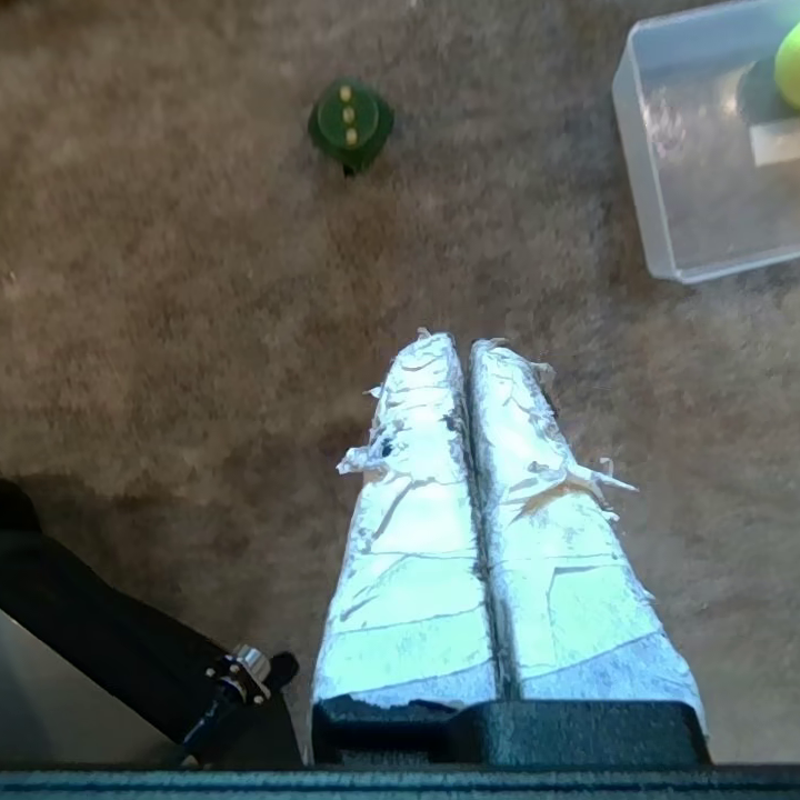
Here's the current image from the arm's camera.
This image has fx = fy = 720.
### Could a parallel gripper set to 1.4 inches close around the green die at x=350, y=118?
no

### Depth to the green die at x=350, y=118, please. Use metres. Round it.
~0.52 metres

